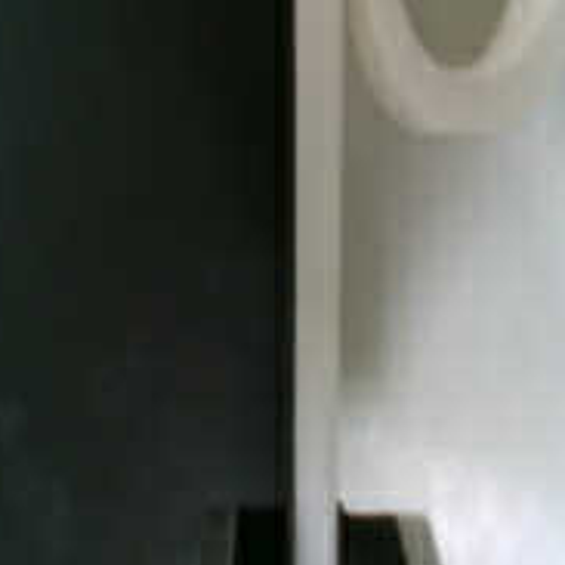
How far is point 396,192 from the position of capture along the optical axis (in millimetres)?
114

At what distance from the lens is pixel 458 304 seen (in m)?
0.115

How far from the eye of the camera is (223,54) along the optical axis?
115 mm

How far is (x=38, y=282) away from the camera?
0.125m

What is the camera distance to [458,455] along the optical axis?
0.117 m

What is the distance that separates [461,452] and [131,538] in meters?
0.085

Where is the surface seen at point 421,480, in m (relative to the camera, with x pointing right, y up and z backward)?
(0.034, -0.027, -0.118)

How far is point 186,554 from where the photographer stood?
12.7 cm

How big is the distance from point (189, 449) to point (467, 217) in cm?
7.5

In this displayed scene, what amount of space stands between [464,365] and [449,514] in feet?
0.068

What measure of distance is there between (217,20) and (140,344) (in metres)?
0.049

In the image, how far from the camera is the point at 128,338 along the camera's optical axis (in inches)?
4.85

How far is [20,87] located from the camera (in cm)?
12.1

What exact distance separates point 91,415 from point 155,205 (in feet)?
0.118

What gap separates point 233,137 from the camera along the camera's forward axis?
0.380ft

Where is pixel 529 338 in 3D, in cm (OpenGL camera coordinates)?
(5.8, -0.7, -11.5)

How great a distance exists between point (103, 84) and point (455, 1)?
8.3cm

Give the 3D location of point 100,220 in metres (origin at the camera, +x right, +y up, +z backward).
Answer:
(-0.045, 0.009, -0.121)
